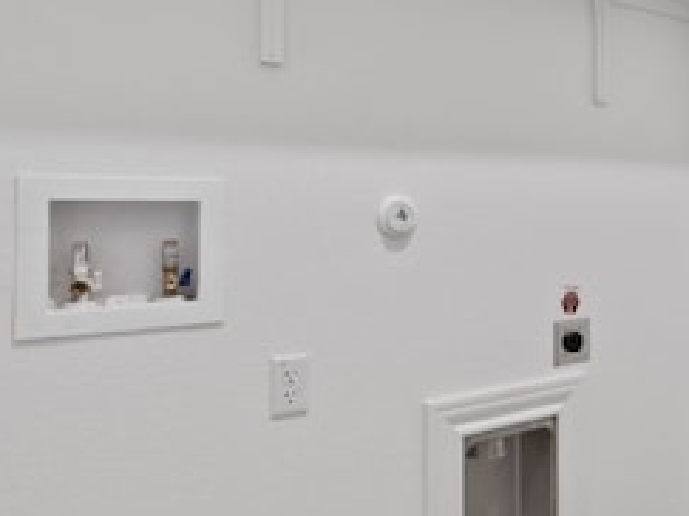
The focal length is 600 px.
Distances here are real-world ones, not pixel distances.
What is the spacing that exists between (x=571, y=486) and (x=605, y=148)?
3.29 ft

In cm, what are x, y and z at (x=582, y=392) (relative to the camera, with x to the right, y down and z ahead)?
(72, 40, 167)

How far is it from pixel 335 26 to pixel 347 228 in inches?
18.6

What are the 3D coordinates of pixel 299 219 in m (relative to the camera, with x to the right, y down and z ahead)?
(-0.07, -0.09, 1.44)

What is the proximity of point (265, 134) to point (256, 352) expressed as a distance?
48cm

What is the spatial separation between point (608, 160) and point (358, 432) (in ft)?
3.44

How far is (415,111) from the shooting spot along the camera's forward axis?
1501 millimetres

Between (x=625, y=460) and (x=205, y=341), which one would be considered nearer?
(x=205, y=341)

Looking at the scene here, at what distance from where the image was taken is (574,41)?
5.32ft

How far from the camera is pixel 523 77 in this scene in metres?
1.58

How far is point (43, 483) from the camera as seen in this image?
134cm

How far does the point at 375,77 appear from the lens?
1470 millimetres

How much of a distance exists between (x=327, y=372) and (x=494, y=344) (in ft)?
1.49

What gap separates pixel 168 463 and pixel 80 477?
0.48ft

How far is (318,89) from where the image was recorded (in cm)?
144

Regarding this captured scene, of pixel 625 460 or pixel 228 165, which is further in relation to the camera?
pixel 625 460

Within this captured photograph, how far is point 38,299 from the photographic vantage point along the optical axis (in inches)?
51.5

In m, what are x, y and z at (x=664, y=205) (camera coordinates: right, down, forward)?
(1.05, -0.17, 1.74)

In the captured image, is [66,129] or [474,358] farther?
[474,358]

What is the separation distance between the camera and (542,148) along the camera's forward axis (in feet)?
5.29

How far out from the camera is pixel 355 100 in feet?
4.79
